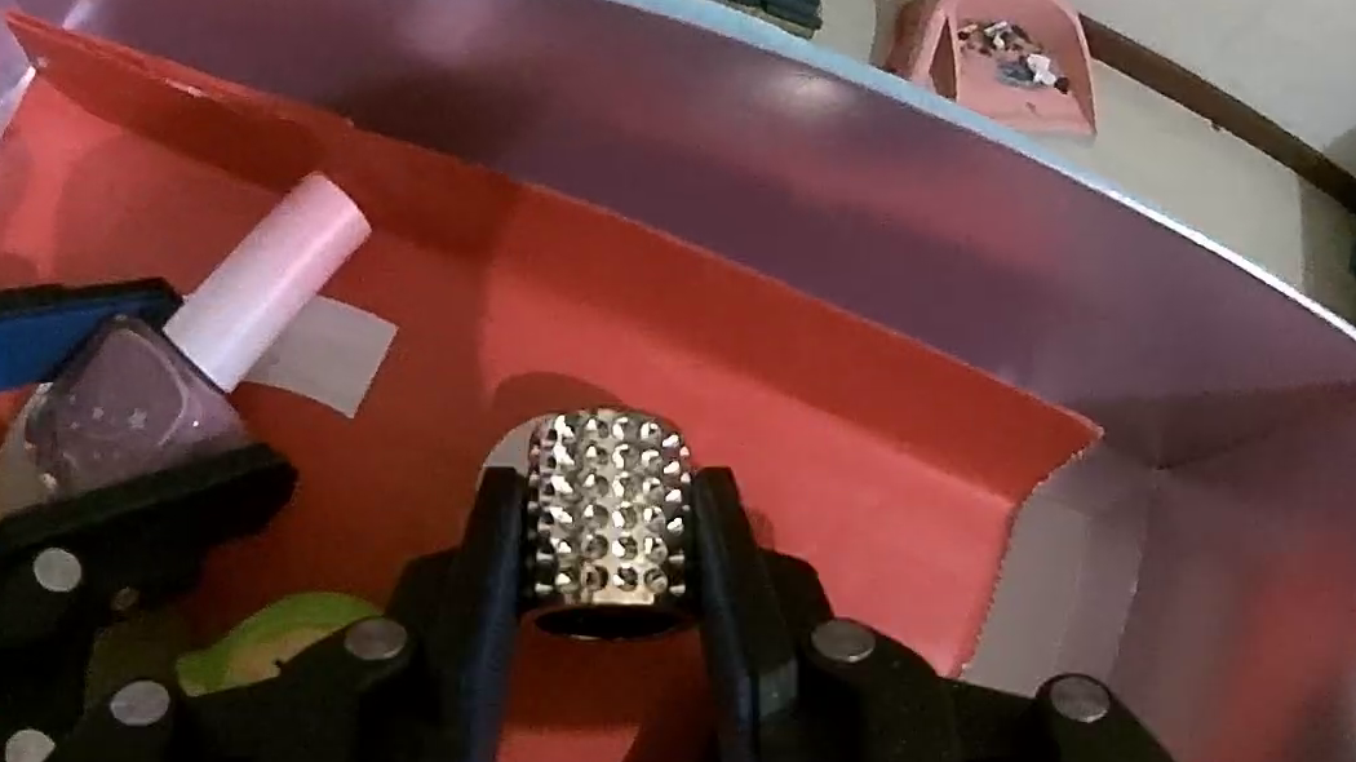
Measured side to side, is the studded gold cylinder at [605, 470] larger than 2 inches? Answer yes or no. No
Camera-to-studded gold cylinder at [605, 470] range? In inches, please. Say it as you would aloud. Four inches
